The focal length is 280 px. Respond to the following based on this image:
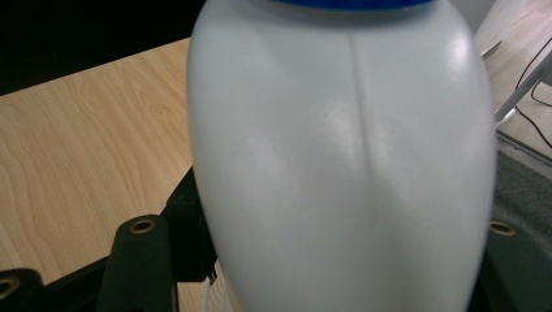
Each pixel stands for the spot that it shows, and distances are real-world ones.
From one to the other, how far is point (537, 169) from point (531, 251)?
1472 millimetres

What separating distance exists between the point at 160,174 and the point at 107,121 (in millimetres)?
127

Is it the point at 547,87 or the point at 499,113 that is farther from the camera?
the point at 547,87

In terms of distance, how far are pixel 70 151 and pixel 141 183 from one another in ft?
0.36

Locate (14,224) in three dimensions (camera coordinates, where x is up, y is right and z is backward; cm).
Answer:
(-6.9, -26.3, -28.4)

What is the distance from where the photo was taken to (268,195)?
0.06 meters

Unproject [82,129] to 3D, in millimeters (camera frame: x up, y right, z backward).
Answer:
(35, -254, -370)

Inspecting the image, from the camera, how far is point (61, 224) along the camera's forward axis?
0.940 feet

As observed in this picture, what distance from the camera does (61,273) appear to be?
0.26 meters

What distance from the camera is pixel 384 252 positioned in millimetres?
57

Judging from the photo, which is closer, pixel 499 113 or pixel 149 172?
pixel 149 172

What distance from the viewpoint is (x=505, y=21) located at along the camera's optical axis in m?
1.51

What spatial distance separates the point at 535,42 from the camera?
1827mm

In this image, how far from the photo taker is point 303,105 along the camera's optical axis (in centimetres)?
6.2

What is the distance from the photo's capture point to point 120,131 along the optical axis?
0.37m

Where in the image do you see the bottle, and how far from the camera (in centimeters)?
(339, 161), 5.9 centimeters

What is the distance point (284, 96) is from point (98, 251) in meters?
0.29

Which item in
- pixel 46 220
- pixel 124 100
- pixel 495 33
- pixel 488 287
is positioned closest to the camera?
pixel 488 287
